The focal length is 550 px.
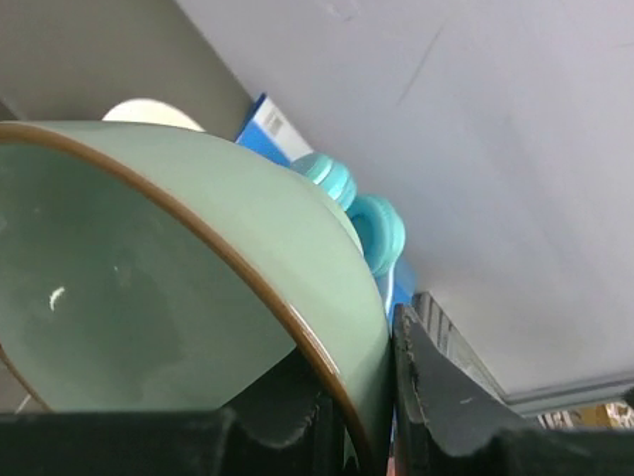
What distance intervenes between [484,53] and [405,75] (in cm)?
8.5

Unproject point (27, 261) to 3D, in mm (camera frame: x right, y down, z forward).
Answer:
(-73, 6, 145)

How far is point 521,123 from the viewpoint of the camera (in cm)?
58.9

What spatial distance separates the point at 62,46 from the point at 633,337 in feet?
2.578

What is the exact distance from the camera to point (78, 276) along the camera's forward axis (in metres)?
0.152

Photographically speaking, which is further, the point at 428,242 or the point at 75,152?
the point at 428,242

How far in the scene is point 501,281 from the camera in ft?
2.449

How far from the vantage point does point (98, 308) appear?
0.157 meters

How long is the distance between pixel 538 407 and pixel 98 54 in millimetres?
797

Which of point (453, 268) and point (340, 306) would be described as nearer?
point (340, 306)

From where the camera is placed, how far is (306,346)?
91 millimetres

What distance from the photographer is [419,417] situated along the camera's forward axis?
0.073 meters

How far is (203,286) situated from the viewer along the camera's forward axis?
0.485ft

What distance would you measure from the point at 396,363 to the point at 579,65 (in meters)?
0.540

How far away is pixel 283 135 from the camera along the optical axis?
59.5cm

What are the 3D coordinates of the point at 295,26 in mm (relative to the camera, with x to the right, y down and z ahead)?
(-22, -218, 575)

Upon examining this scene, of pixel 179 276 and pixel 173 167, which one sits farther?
pixel 179 276

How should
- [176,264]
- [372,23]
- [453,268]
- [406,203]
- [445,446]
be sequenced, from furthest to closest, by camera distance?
[453,268] → [406,203] → [372,23] → [176,264] → [445,446]

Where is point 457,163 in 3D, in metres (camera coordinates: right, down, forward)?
(0.166, -0.087, 0.639)

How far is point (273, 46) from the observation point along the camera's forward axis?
0.594 metres

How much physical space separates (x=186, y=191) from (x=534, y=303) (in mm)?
755

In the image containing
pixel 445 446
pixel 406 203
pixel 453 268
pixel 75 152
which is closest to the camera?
pixel 445 446

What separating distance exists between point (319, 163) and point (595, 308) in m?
0.478
